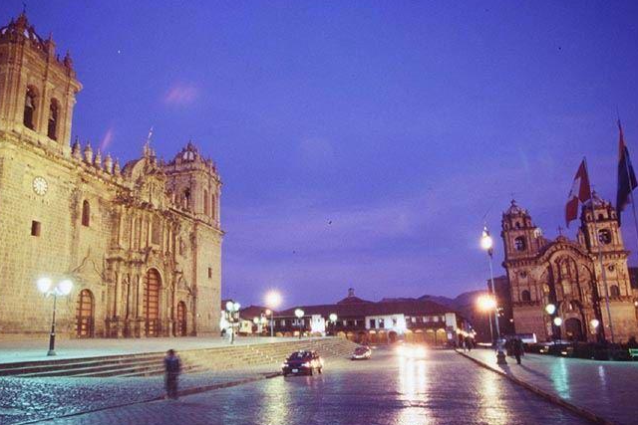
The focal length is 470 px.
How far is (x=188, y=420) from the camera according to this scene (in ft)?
30.2

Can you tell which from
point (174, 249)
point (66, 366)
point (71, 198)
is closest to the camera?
point (66, 366)

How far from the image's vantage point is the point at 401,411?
10.2 meters

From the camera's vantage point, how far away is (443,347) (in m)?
60.0

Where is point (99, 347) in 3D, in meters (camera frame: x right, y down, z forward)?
(-11.22, 6.93, 23.47)

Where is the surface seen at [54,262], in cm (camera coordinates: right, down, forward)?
(-1701, 322, 2962)

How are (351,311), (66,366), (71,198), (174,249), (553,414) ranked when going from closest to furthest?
(553,414), (66,366), (71,198), (174,249), (351,311)

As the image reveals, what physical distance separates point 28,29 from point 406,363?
32.9 m

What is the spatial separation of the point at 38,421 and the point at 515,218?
6732cm

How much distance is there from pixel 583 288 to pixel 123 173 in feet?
191

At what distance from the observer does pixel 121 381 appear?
599 inches

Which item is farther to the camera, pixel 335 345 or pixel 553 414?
pixel 335 345

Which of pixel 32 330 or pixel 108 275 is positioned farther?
pixel 108 275

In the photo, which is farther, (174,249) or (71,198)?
(174,249)

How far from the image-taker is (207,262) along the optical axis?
5063 cm

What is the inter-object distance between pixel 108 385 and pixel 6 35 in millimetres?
26483

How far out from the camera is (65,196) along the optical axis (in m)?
31.4

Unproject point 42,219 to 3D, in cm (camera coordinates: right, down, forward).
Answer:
(-1736, 46, 2898)

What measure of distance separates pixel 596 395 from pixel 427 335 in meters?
66.9

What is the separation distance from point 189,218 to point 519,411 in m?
42.1

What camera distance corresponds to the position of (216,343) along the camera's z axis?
1221 inches

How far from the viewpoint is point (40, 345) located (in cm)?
2318

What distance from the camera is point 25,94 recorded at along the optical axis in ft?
98.1
